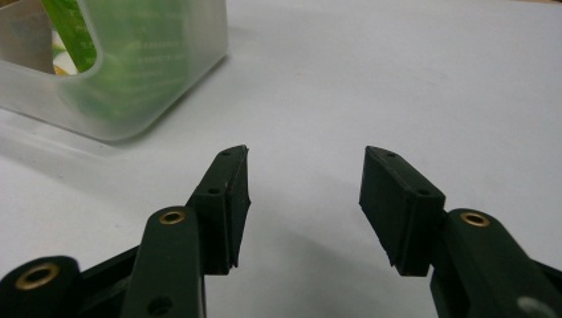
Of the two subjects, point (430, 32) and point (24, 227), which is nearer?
point (24, 227)

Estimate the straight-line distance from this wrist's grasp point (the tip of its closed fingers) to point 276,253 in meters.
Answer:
0.035

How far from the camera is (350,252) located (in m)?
0.122

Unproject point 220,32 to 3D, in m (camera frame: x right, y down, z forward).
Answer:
(-0.044, -0.095, 0.213)

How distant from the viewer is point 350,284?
0.113 meters

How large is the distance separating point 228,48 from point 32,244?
0.192 meters

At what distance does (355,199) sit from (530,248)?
0.074 metres

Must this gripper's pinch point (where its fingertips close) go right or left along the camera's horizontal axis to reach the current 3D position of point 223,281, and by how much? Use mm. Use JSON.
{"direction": "left", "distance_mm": 32}

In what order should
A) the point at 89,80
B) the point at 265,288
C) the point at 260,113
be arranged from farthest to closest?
the point at 260,113 > the point at 89,80 > the point at 265,288

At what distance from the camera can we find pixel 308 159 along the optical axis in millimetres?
159

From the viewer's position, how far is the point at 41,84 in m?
0.142

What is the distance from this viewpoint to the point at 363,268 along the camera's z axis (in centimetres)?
11.7

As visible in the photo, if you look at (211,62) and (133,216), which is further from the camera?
(211,62)

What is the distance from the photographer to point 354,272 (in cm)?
11.6

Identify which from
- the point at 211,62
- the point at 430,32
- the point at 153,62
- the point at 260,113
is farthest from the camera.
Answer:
the point at 430,32

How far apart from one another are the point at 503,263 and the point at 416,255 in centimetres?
2.2

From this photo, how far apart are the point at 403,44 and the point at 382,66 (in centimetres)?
4.3

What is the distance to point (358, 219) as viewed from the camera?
5.23 inches

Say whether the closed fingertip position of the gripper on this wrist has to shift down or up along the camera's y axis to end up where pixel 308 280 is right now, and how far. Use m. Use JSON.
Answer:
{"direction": "down", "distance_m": 0.040}

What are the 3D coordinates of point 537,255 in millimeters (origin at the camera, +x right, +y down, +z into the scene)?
(106, 39, 118)

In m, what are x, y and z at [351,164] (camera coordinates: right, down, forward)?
(0.039, 0.003, 0.155)

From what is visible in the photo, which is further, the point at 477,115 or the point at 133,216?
the point at 477,115

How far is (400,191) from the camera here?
74mm

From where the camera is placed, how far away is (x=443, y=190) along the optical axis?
0.464 ft

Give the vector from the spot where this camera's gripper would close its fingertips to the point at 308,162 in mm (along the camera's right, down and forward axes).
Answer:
(6, -7, 45)

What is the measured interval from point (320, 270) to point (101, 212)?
108 mm
